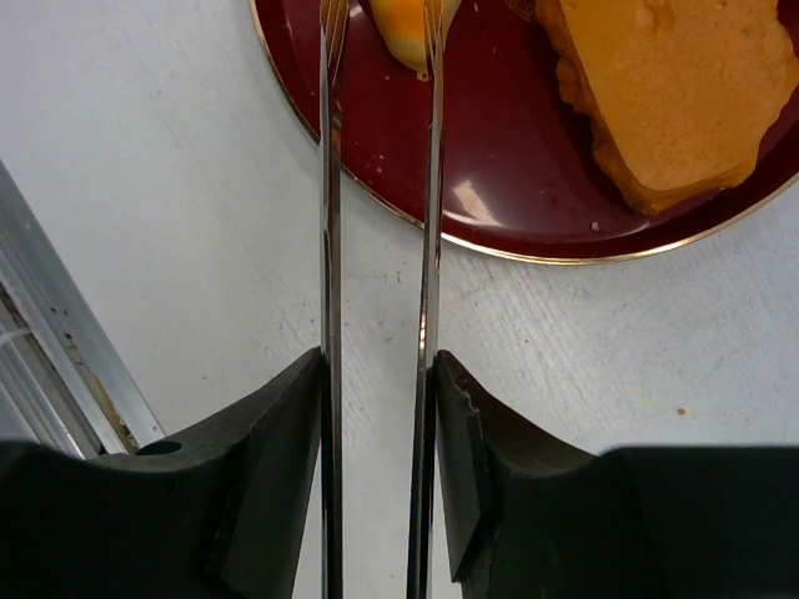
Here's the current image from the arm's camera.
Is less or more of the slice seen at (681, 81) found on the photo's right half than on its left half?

more

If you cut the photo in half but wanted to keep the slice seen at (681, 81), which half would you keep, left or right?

right

